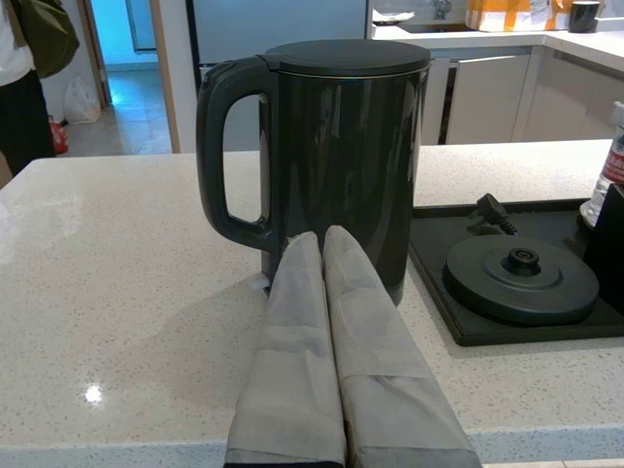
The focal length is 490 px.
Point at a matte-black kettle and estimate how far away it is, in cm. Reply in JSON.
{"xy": [340, 87], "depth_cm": 33.8}
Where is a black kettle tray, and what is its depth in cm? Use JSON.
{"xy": [543, 218], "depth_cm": 61.6}
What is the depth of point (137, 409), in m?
0.39
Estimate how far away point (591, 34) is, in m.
1.87
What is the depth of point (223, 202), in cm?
40.1
